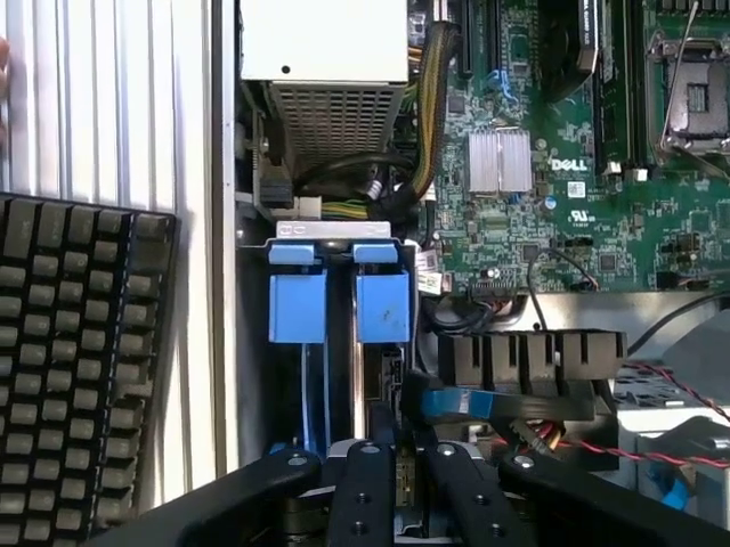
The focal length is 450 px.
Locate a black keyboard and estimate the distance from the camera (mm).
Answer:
(79, 353), 293 mm

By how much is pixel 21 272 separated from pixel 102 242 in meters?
0.056

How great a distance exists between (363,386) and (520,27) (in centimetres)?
29.3

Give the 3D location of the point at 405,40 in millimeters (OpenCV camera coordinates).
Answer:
(16, -91, 170)

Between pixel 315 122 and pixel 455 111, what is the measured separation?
151 millimetres

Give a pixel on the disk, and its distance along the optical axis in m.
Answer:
(382, 308), 0.177 m

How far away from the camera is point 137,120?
33.0cm

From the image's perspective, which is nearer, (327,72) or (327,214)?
(327,72)

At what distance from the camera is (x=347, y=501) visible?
84 millimetres

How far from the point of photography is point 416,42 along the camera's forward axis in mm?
316

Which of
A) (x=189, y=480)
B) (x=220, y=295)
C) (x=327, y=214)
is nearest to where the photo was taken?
(x=220, y=295)

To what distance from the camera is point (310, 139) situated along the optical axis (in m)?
0.232

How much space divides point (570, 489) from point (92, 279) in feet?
0.980

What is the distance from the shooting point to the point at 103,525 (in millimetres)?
291

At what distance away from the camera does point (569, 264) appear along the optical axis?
0.325 meters

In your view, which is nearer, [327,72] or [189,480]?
[327,72]

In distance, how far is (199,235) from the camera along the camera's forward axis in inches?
12.93

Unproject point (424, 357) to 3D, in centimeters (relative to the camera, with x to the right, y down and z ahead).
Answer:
(4.3, 5.6, 32.3)

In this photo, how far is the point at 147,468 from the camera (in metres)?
0.312
